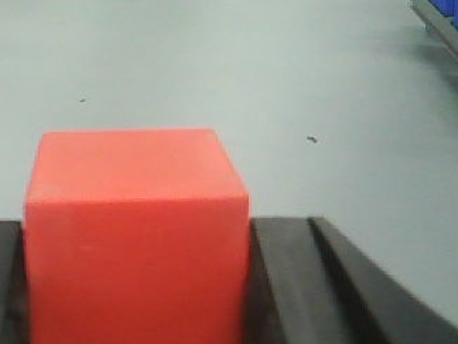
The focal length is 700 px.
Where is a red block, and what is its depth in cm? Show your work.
Location: (136, 214)
Endpoints: (27, 264), (248, 260)
Size in pixels = sqrt((248 - 27)^2 + (264 - 260)^2) = 221 px
Real size: about 3.5 cm
Depth = focal length * real size / size in pixels = 700 * 3.5 / 221 = 11.1 cm
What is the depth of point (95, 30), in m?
2.75
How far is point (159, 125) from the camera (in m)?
2.10
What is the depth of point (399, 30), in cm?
274.8
